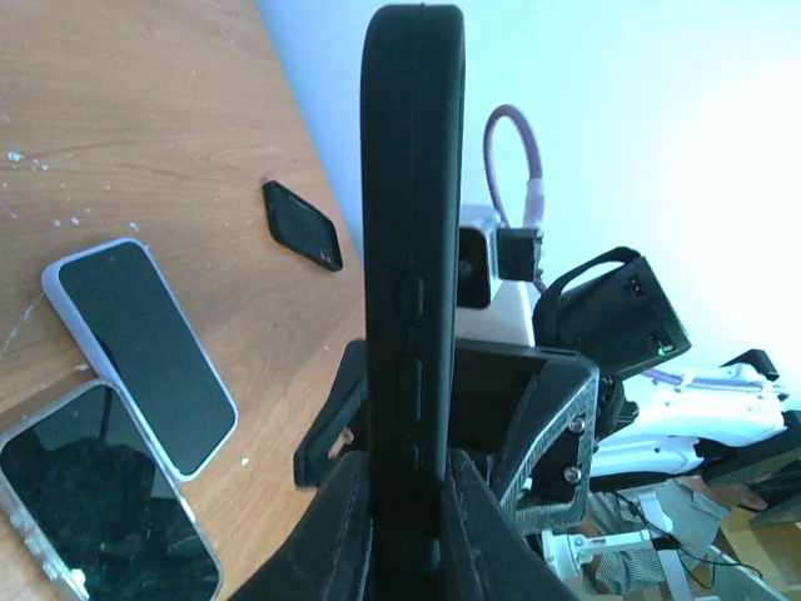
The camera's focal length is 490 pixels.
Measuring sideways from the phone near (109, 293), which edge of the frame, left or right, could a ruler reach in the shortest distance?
left

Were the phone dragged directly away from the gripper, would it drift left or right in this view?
left

